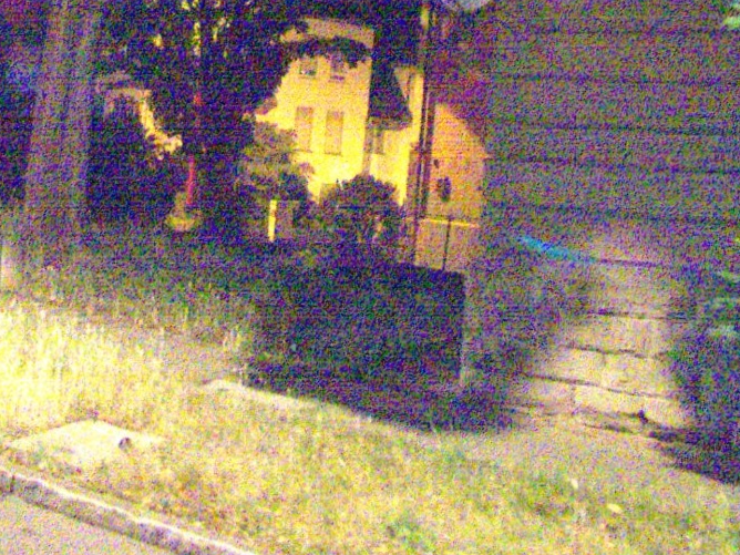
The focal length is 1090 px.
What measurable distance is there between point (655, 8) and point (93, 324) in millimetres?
4777

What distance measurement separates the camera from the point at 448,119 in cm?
2271

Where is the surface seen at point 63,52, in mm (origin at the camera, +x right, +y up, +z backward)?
(-3382, 2395, -11645)

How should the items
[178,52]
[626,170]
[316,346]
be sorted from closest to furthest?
[626,170] → [316,346] → [178,52]

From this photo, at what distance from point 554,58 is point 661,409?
2289mm

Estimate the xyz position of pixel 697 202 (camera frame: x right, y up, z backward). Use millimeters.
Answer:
(2008, 479, -7359)

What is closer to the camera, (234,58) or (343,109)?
(234,58)

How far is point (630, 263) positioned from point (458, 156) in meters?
15.0

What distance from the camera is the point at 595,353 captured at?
7.56 m

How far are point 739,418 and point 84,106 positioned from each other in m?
7.50

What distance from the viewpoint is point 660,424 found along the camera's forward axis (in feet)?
24.5

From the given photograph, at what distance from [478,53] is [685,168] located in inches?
589

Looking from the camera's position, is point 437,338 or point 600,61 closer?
point 600,61

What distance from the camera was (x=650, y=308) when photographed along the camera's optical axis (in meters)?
7.42

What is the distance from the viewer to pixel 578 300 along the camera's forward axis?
757 centimetres

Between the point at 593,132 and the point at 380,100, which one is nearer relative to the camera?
the point at 593,132

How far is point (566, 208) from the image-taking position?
7.65 m

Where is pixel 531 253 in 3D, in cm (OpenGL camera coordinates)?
(105, 18, -775)

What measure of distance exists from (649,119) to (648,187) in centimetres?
43

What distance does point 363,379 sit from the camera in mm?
8297

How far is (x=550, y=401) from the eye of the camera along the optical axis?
25.2ft

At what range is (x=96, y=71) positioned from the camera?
39.3 ft

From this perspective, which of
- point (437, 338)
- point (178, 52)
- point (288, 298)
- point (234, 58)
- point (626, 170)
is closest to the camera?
point (626, 170)
